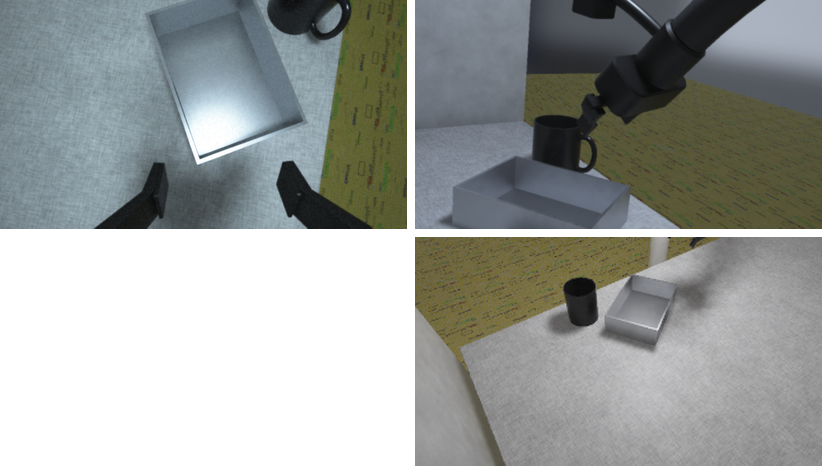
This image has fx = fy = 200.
**How far off is the point at [51, 129] from whoever took this picture? Measure in centimetres. Use a full sentence.**
From the lens, the point at [51, 129] is about 30.5 cm away.

**If you measured straight from the bin at [224, 74] to the point at [238, 26] with a ruler, what would you get? Measure in centimetres. Use a full sentence.**
The point at [238, 26] lies at a distance from the bin at [224, 74] of about 8.6 cm.

**If you measured straight from the point at [39, 139] to the point at [265, 85] with a ruler, what would you get? Measure in centimetres. Use a full sentence.**
From the point at [39, 139] to the point at [265, 85] it is 35.8 cm.

**Is it more than 60 cm from the camera to the bin at [224, 74]? True or false?**
false

**In this picture, how far from the camera is the point at [20, 82]? Measure in centimetres. Use a full sentence.**
The point at [20, 82] has a depth from the camera of 31.2 cm.

**So how far is the point at [62, 89] from the point at [51, 129]? Measure in centimetres. Use a full sentence.**
Measured point to point, the point at [62, 89] and the point at [51, 129] are 6.2 cm apart.

**What's the z-distance of the point at [39, 139] from the camera? Measure in centimetres. Use a full sentence.**
Measured from the camera, the point at [39, 139] is 30.2 cm away.

